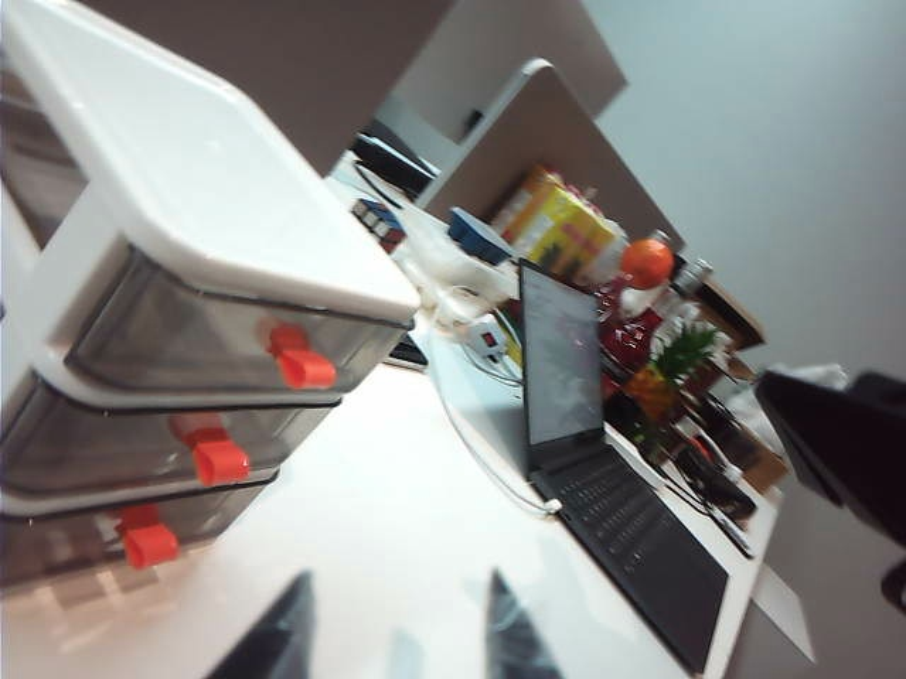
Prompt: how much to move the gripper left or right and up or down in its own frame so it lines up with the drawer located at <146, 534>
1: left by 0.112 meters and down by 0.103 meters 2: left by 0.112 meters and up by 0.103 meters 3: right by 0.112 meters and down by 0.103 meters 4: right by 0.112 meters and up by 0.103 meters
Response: 1

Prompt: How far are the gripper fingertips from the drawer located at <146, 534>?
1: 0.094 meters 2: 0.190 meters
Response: 2

